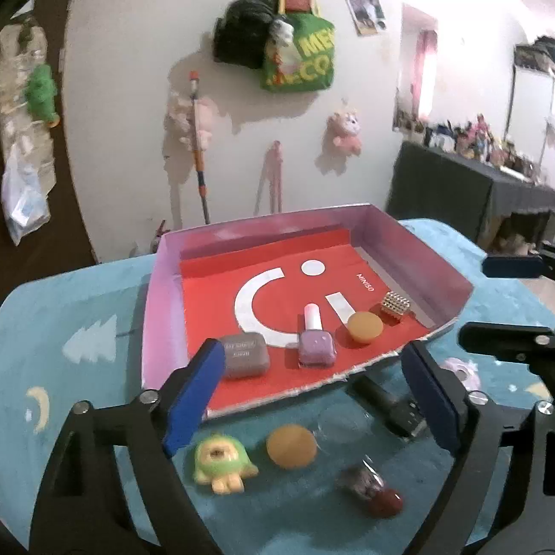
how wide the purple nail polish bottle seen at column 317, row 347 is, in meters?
0.030 meters or so.
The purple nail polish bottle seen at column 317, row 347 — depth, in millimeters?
Roughly 237 millimeters.
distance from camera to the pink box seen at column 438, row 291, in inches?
The pink box seen at column 438, row 291 sits about 11.8 inches away.
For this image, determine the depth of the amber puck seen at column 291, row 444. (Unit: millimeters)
168 millimeters.
